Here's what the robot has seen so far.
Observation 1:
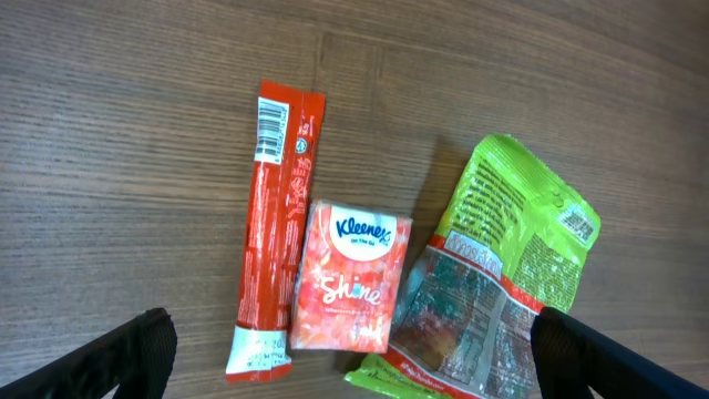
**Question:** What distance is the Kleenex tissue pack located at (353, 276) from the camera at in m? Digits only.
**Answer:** 0.181

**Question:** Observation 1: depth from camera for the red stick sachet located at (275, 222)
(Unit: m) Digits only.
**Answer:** 0.183

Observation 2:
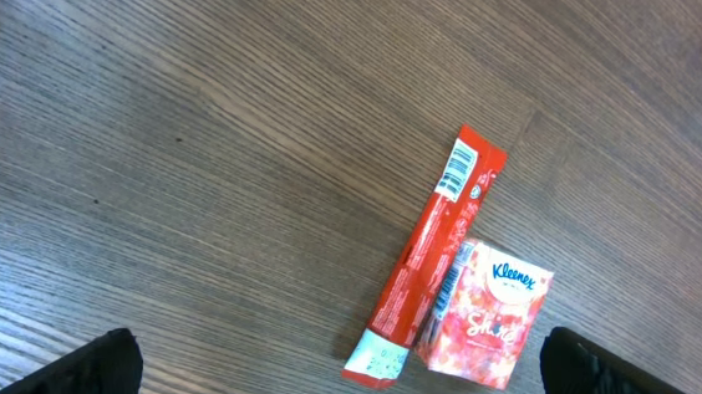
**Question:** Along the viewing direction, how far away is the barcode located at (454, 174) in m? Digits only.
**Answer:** 0.224

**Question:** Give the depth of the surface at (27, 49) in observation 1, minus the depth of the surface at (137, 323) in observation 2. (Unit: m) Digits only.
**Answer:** -0.042

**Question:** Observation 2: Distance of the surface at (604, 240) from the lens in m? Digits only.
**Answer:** 0.272

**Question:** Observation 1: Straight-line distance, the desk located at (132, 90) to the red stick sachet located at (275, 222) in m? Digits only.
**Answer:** 0.090

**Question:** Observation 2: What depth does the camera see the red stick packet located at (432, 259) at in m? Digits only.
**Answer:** 0.223

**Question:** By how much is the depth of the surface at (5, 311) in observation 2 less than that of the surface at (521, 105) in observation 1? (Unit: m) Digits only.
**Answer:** 0.075

